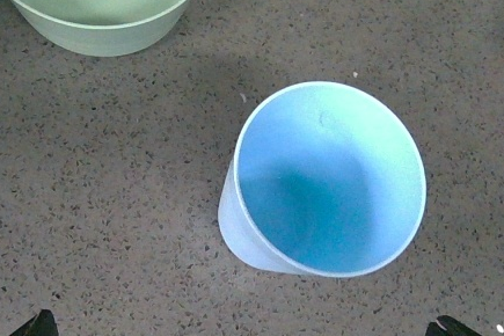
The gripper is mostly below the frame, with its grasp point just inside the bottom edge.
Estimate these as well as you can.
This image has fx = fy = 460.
By how much, and which way, is the sage green bowl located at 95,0 off to the side of the gripper, in mm? Tell me briefly.
Answer:
From here, 66 mm to the left.
Seen from my wrist camera, is the sage green bowl above or below my line, and how far, in mm? Answer in a sentence.
Answer:
That's 53 mm up, gripper frame.
Please say distance from gripper finger tip until the cup located at 360,213. Use mm. Tell me briefly.
Answer:
approx 126 mm
How much approach distance remains between the fingertips and the sage green bowl, in mm? Tell me briefly.
Answer:
About 217 mm, forward only.
